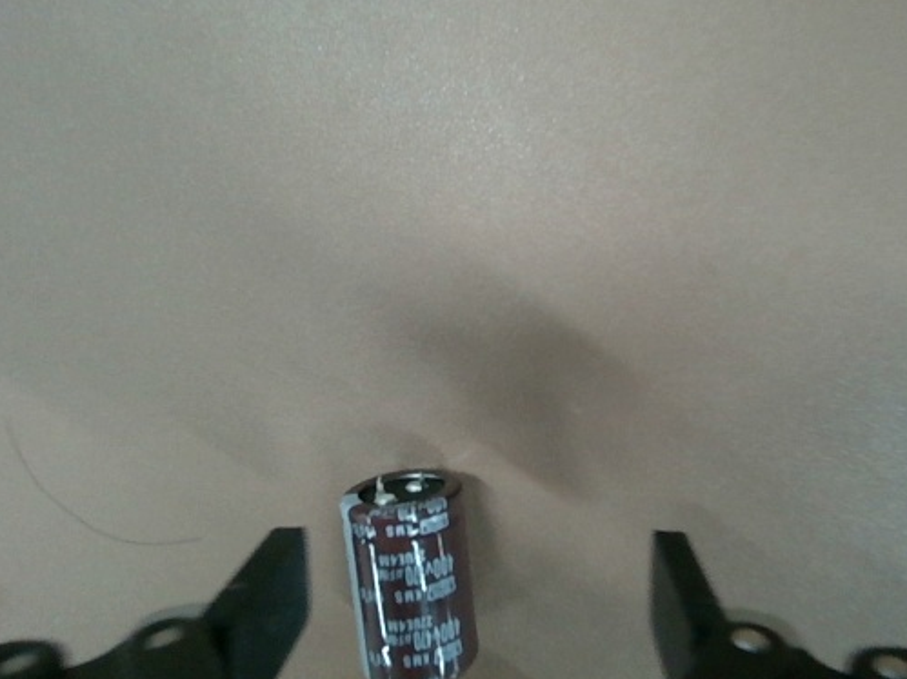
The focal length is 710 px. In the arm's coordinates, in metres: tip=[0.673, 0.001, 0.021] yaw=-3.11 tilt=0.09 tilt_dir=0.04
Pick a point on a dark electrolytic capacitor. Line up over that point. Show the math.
Dark electrolytic capacitor: at (404, 523)
Going straight down, the gripper lands at: (492, 536)
Gap right in the picture ≈ -0.017 m
Gap up in the picture ≈ 0.015 m
Picture right, in the arm's axes = (cos(yaw), sin(yaw)) = (cos(-3.11), sin(-3.11)) = (-1.000, -0.032)
Picture up, in the arm's axes = (-sin(yaw), cos(yaw)) = (0.032, -1.000)
Move = gap right * picture right + gap up * picture up = -0.017 * (-1.000, -0.032) + 0.015 * (0.032, -1.000) = (0.017, -0.014) m
Goal = tip + move = (0.673, 0.001) + (0.017, -0.014) = (0.690, -0.013) m
Length of the move = sqrt(0.017^2 + (-0.014)^2) = 0.022 m
Lined up already (within 0.02 m)? 0.022 >= 0.02, so no
